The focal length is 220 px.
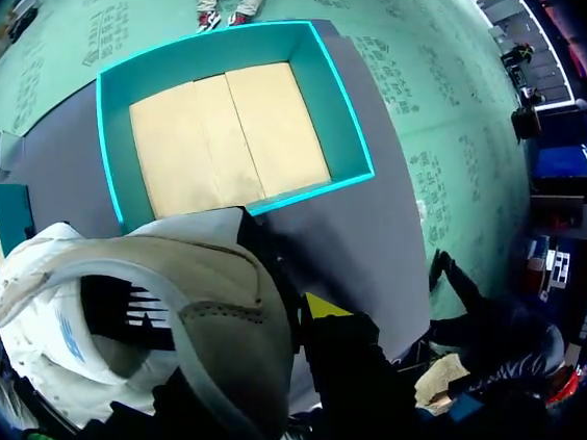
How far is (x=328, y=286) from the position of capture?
0.47 m

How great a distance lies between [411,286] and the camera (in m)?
0.55

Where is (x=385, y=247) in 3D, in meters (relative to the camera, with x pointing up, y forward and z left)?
(-0.067, 0.511, -0.228)

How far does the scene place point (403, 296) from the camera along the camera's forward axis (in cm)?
54.7

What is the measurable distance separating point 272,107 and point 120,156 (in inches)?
11.59

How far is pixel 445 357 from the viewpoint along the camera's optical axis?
1315 millimetres

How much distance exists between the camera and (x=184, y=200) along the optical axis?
365 mm

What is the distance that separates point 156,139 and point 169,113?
56 millimetres

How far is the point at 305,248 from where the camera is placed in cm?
44.8

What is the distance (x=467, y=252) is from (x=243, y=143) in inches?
101.73

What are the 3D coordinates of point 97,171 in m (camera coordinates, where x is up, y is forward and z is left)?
(0.097, 0.307, 0.395)

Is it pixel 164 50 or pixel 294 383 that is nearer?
pixel 164 50

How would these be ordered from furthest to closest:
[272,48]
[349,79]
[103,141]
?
1. [349,79]
2. [272,48]
3. [103,141]

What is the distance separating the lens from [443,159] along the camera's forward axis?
1.64 metres

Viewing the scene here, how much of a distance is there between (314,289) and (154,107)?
0.50 metres

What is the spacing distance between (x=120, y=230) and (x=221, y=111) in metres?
0.31

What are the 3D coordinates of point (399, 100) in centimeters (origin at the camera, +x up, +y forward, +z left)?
(96.4, 146.0, -87.2)

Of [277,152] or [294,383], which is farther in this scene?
[294,383]

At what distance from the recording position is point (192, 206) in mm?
369

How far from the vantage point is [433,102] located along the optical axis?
1592mm

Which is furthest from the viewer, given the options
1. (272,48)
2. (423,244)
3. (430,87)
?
(430,87)

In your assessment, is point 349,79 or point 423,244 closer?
point 349,79

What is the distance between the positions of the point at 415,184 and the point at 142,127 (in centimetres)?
175.1
